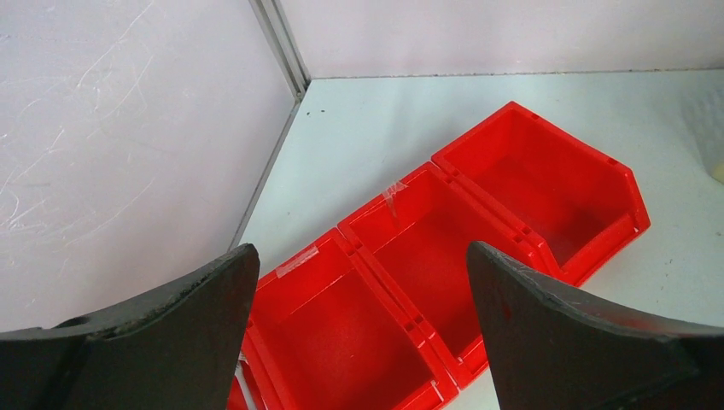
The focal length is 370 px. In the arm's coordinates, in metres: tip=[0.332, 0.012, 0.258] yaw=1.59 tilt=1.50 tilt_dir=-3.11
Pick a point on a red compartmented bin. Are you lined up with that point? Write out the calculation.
Red compartmented bin: at (557, 188)
Going straight down, the gripper lands at: (419, 372)
Error right in the image ≈ 0.171 m
Error up in the image ≈ 0.181 m
Image right, in the arm's axes = (cos(yaw), sin(yaw)) = (cos(1.59), sin(1.59)) = (-0.019, 1.000)
Image up, in the arm's axes = (-sin(yaw), cos(yaw)) = (-1.000, -0.019)
Move = error right · image right + error up · image up = 0.171 · (-0.019, 1.000) + 0.181 · (-1.000, -0.019) = (-0.184, 0.168) m
Goal = tip + move = (0.332, 0.012) + (-0.184, 0.168) = (0.148, 0.180) m
Distance to move = √((-0.184)² + 0.168²) = 0.249 m
Lined up (within 0.02 m)? 0.249 ≥ 0.02, so no
